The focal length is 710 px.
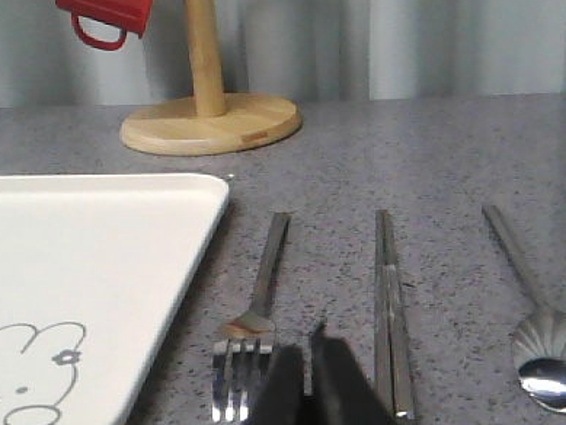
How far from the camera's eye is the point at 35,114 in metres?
0.676

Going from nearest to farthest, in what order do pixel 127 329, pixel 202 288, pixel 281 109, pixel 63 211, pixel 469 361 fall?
pixel 469 361, pixel 127 329, pixel 202 288, pixel 63 211, pixel 281 109

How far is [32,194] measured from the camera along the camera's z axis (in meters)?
0.477

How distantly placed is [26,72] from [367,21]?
337 mm

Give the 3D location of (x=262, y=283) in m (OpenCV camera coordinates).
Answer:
(-0.010, 0.034, 0.347)

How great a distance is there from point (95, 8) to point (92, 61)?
0.178 m

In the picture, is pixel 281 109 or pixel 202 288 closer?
pixel 202 288

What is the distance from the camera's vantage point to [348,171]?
492 millimetres

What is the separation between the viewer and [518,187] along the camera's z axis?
1.466ft

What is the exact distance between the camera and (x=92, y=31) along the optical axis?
25.57 inches

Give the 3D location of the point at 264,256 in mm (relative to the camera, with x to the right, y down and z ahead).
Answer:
(-10, 23, 376)

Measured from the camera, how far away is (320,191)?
1.515ft

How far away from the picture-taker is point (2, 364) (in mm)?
303

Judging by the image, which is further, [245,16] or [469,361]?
[245,16]

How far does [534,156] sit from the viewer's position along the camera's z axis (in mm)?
497

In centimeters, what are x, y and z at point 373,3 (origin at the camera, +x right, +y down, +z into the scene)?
(8.0, -18.5, 63.1)

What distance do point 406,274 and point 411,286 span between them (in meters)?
0.012

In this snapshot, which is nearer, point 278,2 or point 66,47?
point 278,2

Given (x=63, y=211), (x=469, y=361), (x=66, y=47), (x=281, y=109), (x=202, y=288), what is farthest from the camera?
(x=66, y=47)

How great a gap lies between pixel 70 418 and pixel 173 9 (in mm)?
475

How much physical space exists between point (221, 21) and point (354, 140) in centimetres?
19.3

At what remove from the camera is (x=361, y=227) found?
40.8 cm

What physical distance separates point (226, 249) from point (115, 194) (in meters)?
0.113
